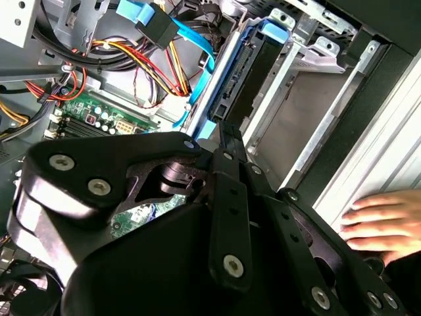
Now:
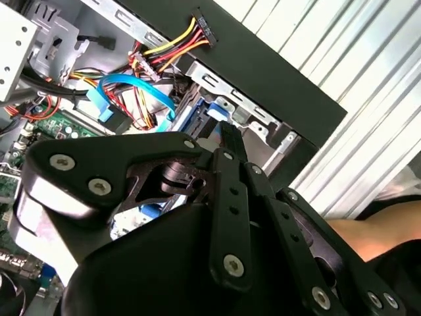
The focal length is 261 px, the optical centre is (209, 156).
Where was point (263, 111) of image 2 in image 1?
[334, 15]
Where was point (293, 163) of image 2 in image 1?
[379, 82]
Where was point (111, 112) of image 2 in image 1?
[150, 11]
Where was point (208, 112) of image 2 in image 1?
[263, 31]
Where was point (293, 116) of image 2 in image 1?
[375, 15]
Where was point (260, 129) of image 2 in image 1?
[328, 46]
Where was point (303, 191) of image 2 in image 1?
[363, 155]
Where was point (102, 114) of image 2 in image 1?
[140, 14]
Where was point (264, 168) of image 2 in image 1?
[339, 96]
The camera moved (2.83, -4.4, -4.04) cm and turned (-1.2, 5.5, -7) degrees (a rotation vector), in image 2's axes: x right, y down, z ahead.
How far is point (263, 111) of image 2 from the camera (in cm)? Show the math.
Same point in image 1: (334, 15)
Lens distortion: small
With the camera's turn undone = (334, 15) rotated by (1.2, -5.5, 7) degrees = (321, 28)
Disparity in y = 28 − 111 = -83 px
Pixels from centre = 28 − 156 = -128 px
Depth = (focal length × move down − pixels from centre × move ahead) ÷ disparity = (261 × (-4.4) − (-128) × (-4.04)) ÷ (-83) = (-1148.4 − 517.12) ÷ (-83) = -1665.52 ÷ (-83) = 20.1 cm
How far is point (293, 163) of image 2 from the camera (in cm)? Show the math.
Same point in image 1: (379, 82)
Lens distortion: small
With the camera's turn undone = (379, 82) rotated by (1.2, -5.5, 7) degrees = (354, 99)
Disparity in y = 99 − 163 = -64 px
Pixels from centre = 99 − 156 = -57 px
Depth = (focal length × move down − pixels from centre × move ahead) ÷ disparity = (261 × (-4.4) − (-57) × (-4.04)) ÷ (-64) = (-1148.4 − 230.28) ÷ (-64) = -1378.68 ÷ (-64) = 21.5 cm
